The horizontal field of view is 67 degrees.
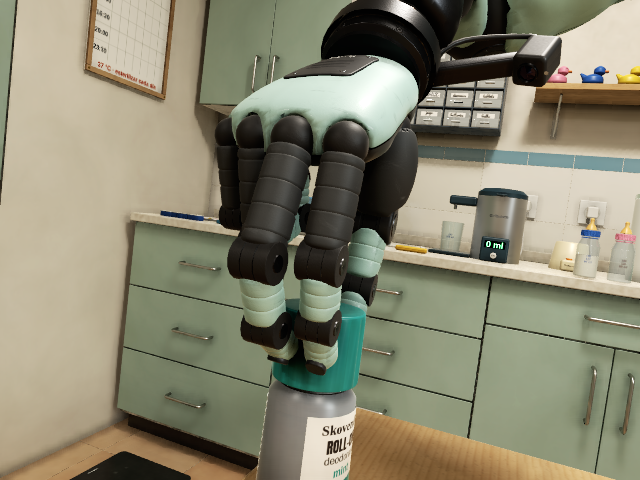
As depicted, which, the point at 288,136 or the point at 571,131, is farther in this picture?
the point at 571,131

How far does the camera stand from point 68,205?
1585 mm

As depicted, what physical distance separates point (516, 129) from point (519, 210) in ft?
1.558

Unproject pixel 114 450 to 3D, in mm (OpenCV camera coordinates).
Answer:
(-736, 754, 1726)

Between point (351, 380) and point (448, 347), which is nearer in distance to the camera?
point (351, 380)

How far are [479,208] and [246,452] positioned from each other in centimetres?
113.0

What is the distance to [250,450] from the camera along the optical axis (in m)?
1.628

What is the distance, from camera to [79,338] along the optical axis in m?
1.700

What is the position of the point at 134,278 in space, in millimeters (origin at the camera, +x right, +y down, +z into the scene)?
(-696, 144, 1809)

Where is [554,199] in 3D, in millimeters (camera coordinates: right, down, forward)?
(848, -147, 1744)

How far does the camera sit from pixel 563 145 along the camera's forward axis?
68.23 inches

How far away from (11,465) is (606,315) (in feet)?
5.927

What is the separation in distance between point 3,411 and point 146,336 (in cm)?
48.2

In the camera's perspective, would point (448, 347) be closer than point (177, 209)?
Yes

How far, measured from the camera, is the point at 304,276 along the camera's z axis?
173 mm

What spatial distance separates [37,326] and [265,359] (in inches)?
28.89

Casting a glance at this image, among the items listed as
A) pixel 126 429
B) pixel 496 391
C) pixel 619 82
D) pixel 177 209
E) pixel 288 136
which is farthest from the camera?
pixel 177 209

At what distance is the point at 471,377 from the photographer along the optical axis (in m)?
1.358

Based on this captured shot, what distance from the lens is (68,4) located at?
1.487 m

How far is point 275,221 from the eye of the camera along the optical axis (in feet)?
0.557

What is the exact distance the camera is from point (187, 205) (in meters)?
2.154

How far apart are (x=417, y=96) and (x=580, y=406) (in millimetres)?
1300

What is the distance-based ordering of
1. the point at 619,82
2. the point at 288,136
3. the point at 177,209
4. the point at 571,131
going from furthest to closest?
the point at 177,209
the point at 571,131
the point at 619,82
the point at 288,136
